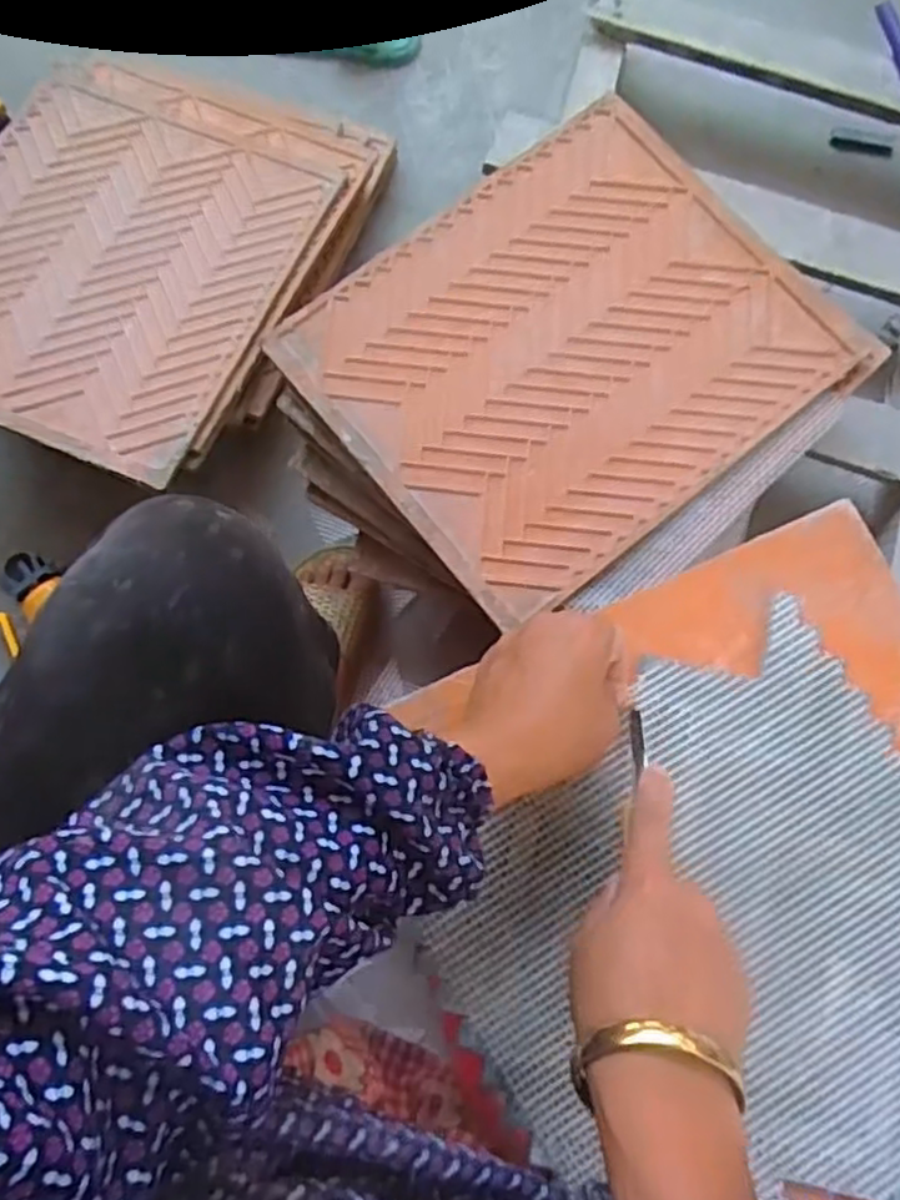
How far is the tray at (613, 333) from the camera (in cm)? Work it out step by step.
Endpoints: (384, 498), (747, 226)
Physical size ≈ 32.7 cm
Apparent size = sqrt((747 - 384)^2 + (498 - 226)^2) = 454 px
Focal length ≈ 850 px
Distance from the camera = focal length * physical size / apparent size = 850 * 32.7 / 454 = 61.2 cm
